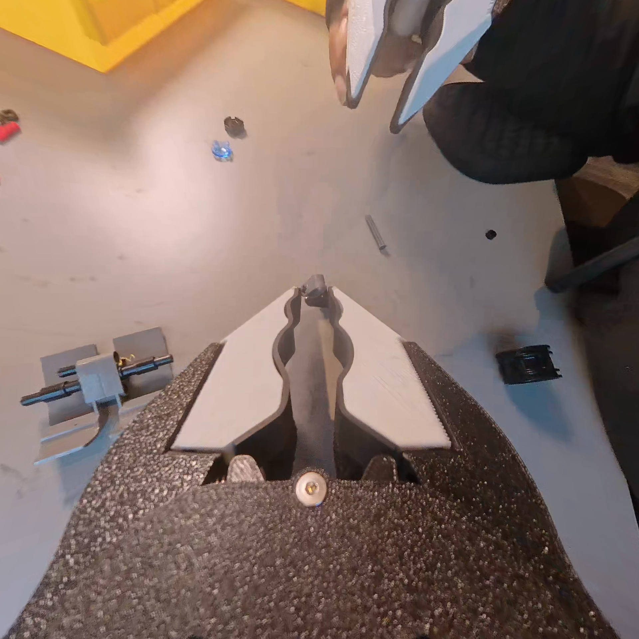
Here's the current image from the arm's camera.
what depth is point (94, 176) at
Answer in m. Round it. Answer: 0.18 m
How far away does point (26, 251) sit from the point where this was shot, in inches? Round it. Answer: 6 in
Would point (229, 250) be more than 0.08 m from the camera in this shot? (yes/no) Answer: Yes
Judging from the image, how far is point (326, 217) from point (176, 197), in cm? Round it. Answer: 11 cm
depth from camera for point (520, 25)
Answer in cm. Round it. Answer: 21 cm
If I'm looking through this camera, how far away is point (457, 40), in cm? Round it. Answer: 13 cm
